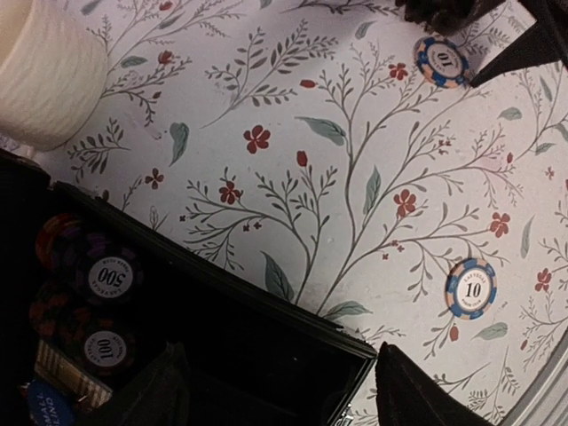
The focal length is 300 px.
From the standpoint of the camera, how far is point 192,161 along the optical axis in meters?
0.177

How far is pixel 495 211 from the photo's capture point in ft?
0.547

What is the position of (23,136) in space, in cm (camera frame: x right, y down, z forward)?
(-17.3, -4.8, 14.8)

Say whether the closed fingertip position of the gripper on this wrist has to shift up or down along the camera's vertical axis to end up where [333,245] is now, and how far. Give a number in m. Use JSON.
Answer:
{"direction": "up", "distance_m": 0.031}

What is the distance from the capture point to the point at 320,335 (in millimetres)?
134

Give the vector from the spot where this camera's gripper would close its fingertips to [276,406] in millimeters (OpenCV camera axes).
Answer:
(-3, 57, 49)

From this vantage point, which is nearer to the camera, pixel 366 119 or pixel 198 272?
pixel 198 272

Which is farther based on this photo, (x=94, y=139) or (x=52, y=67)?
(x=94, y=139)

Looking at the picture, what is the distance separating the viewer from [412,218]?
169mm

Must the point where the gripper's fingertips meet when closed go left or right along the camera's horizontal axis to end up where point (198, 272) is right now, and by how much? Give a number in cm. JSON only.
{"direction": "left", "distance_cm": 4.0}

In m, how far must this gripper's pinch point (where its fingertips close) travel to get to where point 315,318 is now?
0.066

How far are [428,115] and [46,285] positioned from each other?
25.9 cm

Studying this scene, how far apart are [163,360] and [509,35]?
1.040 ft

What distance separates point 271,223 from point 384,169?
0.244ft

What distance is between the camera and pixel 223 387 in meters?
0.146

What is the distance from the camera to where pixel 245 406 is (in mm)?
143

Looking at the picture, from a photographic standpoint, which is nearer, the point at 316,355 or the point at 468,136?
the point at 316,355

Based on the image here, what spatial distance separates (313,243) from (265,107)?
0.086m

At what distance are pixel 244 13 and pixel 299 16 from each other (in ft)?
0.130

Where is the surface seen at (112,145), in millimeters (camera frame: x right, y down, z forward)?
(-115, -43, 181)

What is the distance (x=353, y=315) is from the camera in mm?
165

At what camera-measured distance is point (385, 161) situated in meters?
0.172

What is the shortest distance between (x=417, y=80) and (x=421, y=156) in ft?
0.178

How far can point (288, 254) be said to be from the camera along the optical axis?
17.0 cm

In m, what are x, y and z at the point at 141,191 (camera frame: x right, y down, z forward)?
(-0.088, -0.011, 0.177)
